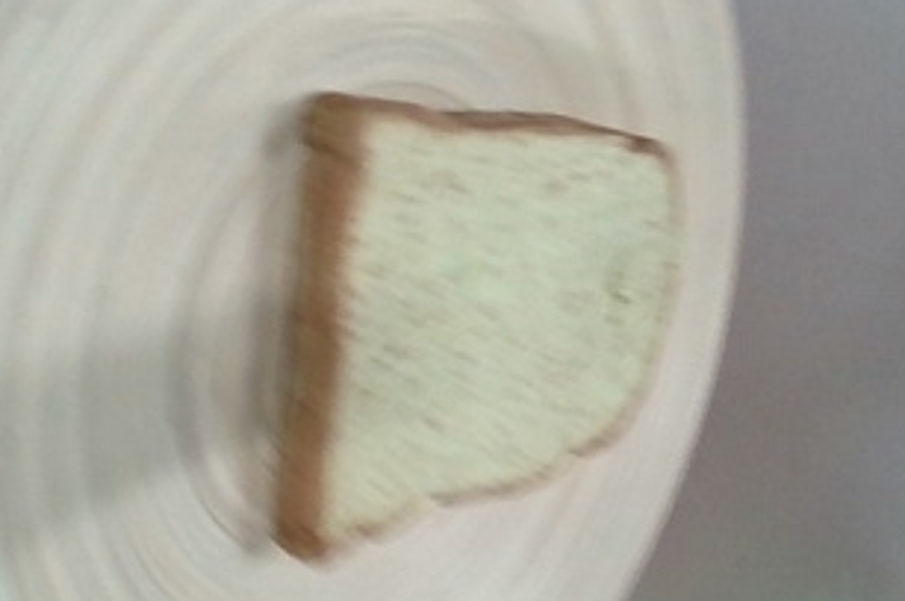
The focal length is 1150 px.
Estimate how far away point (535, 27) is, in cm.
32.5
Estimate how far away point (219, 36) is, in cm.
24.2
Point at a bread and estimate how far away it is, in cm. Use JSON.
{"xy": [490, 251], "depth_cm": 31.5}
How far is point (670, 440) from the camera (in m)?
0.444
